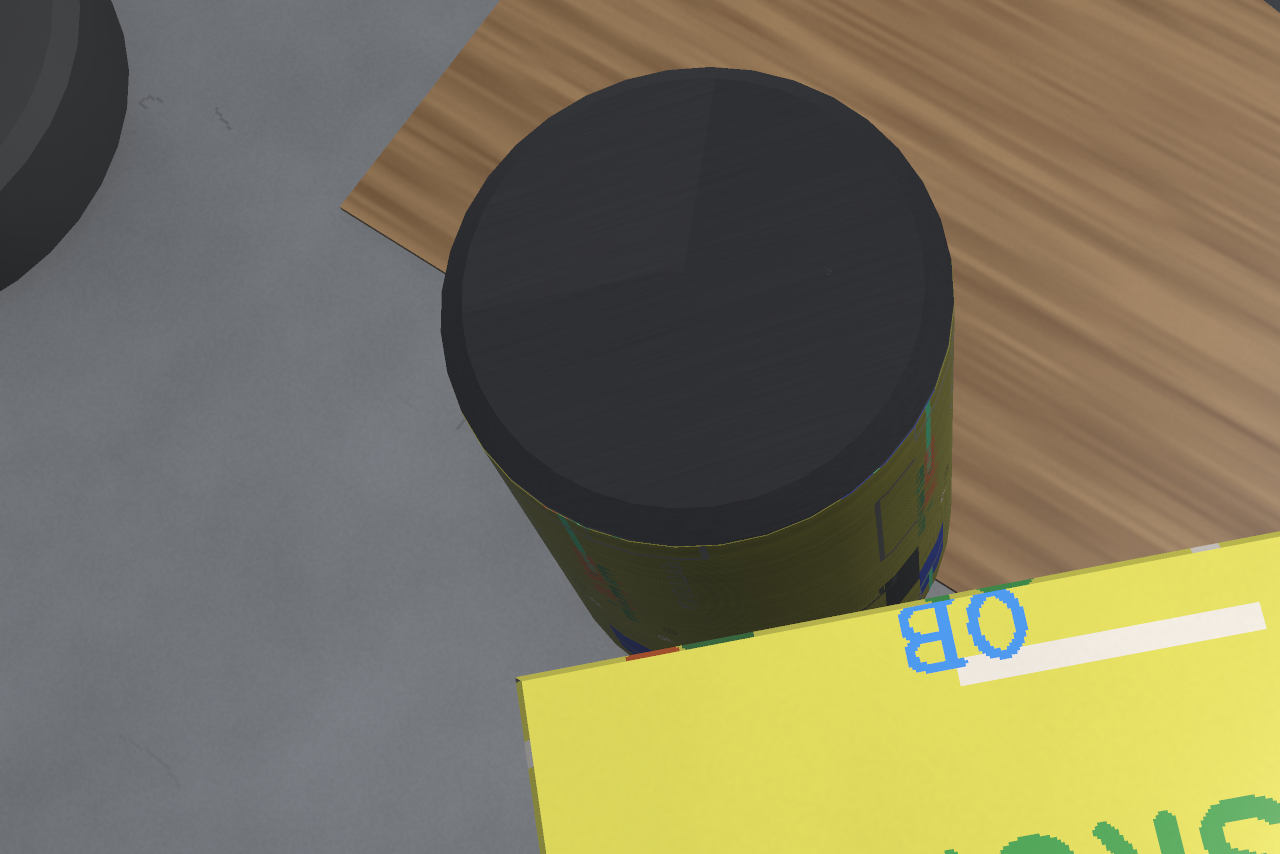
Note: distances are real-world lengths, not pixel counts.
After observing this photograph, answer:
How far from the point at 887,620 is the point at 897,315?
0.230 feet

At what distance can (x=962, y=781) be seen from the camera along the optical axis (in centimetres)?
22.0

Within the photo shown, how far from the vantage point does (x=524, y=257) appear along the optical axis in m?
0.30

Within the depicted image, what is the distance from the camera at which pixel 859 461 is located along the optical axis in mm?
282

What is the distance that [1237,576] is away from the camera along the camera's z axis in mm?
223

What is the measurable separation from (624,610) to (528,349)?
6.1 centimetres

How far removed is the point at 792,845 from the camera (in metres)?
0.22

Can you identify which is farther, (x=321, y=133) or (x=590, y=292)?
(x=321, y=133)

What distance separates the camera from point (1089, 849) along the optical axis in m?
0.22

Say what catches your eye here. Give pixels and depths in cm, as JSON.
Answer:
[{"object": "can", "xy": [712, 354], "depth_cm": 28.8}]

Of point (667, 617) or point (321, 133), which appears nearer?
point (667, 617)

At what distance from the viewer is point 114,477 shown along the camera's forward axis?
417mm

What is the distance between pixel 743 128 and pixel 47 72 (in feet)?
0.58

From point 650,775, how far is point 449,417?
195 millimetres

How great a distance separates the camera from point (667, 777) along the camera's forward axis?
0.22 meters

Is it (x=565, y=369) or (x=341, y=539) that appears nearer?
(x=565, y=369)

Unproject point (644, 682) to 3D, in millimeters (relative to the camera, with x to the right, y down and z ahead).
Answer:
(1, 28, 228)

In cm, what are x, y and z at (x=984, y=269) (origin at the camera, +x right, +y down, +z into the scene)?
(6.8, -3.1, 40.4)
